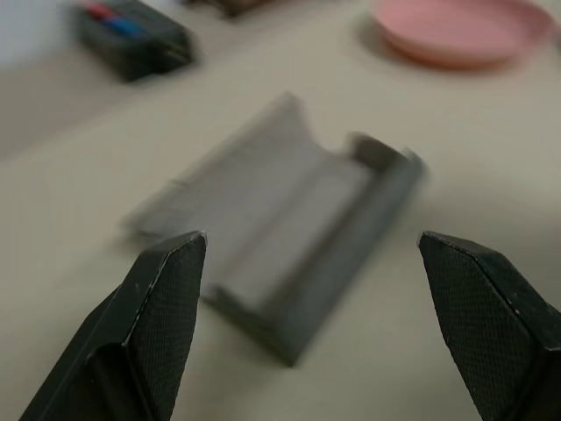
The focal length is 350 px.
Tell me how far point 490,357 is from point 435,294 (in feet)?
0.09

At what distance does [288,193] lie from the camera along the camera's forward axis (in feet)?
0.80

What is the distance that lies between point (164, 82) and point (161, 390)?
361 millimetres

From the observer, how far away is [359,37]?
398 millimetres

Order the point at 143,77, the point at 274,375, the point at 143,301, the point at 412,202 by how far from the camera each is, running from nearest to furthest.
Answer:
the point at 143,301
the point at 274,375
the point at 412,202
the point at 143,77

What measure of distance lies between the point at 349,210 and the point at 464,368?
0.514ft

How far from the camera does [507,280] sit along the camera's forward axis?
0.07 meters

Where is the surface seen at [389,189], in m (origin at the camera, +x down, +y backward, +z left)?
(-0.017, -0.238, -0.074)

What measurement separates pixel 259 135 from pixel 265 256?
11.6 cm

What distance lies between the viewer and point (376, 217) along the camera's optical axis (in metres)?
0.22

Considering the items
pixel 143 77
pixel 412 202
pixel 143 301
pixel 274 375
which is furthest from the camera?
pixel 143 77

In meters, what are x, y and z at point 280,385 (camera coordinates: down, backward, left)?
(0.079, -0.157, 0.001)

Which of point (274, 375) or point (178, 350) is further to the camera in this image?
point (274, 375)

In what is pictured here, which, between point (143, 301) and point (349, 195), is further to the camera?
point (349, 195)

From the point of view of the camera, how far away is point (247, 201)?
0.787 ft

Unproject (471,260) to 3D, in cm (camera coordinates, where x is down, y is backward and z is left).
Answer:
(1.0, -7.5, -4.1)

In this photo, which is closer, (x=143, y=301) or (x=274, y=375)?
(x=143, y=301)

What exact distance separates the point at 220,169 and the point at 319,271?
0.11 meters

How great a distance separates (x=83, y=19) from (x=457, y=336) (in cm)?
50.0

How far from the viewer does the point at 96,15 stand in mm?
410

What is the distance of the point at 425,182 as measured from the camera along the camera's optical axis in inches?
9.44

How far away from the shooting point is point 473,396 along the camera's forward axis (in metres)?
0.07

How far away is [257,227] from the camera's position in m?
0.23
